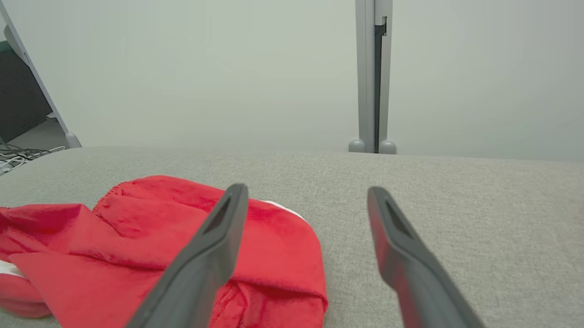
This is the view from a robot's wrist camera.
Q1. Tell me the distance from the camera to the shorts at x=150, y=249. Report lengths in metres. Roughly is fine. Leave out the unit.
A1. 0.23

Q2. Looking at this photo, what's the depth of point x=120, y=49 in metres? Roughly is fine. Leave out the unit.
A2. 0.84

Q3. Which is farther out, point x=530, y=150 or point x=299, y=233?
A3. point x=530, y=150

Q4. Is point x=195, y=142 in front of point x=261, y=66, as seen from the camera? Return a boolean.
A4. false

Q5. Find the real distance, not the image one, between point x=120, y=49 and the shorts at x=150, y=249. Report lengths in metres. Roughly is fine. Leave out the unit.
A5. 0.79

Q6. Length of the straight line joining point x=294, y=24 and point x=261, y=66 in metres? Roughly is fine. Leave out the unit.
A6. 0.12

